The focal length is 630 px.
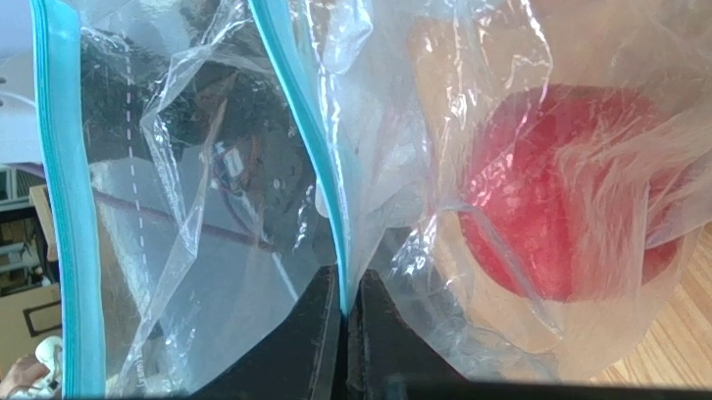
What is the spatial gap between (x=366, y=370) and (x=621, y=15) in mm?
226

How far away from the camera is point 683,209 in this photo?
0.251 meters

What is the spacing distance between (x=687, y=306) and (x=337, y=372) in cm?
21.9

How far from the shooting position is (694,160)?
247 mm

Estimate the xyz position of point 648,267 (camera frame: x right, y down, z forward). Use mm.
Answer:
(123, 28, 268)

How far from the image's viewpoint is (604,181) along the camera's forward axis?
0.813ft

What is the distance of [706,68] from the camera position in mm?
240

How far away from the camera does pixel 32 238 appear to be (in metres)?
4.335

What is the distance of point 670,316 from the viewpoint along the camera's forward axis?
267 millimetres

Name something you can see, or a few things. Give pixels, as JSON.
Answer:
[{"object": "light blue zipper", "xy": [274, 75]}]

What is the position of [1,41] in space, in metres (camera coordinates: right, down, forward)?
(-0.407, -0.182, 0.715)

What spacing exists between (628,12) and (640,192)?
7.3 cm

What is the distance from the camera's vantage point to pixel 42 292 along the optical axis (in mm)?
3702

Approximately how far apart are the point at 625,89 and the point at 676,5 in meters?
0.036

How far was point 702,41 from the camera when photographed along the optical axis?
24.0 cm
